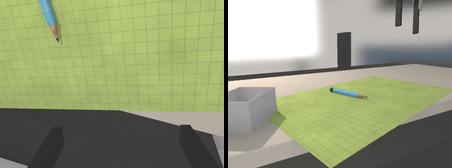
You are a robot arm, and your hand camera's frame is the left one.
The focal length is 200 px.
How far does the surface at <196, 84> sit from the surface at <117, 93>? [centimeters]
12.1 cm.
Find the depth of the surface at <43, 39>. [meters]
0.316 m.
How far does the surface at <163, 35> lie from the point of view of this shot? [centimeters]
27.3 cm.
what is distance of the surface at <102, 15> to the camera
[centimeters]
28.0 cm.
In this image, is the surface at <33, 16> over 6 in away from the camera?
Yes.
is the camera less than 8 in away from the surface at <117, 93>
No.
